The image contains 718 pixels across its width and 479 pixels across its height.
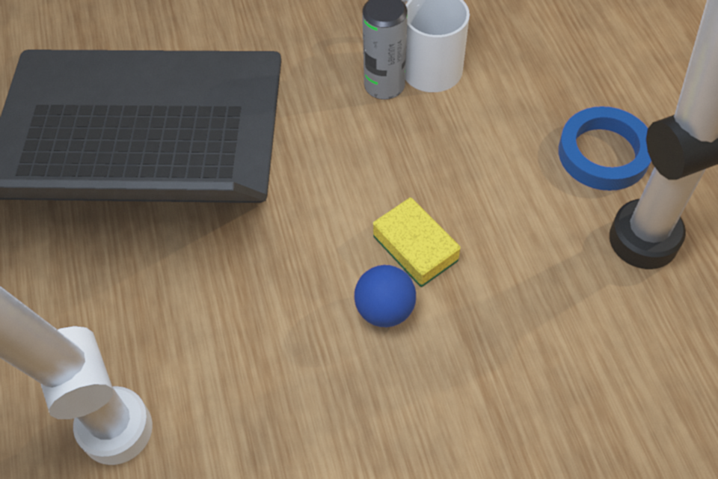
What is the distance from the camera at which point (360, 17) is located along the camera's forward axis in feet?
3.863

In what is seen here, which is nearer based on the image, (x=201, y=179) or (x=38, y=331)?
(x=38, y=331)

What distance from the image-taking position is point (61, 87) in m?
1.106

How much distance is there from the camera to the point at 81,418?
2.568 ft

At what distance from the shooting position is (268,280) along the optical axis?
96.4cm

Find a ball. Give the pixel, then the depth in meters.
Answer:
(384, 296), 0.879 meters

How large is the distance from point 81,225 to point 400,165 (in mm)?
387

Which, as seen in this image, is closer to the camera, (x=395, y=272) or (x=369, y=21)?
(x=395, y=272)

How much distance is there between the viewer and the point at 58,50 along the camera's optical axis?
3.743 feet

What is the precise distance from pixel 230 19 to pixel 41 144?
311mm

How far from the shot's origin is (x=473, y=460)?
2.792 feet

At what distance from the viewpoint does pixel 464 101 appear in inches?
43.10

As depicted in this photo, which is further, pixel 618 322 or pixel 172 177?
pixel 172 177

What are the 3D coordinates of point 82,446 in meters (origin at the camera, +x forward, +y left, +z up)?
(0.834, 0.270, -0.202)

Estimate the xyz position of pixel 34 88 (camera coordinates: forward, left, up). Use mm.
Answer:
(1106, 420, 195)

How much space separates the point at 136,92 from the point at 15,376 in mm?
393

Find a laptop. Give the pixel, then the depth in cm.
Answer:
(140, 126), 106.8 cm

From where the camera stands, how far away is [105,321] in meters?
0.941

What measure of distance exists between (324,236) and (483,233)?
0.184 meters
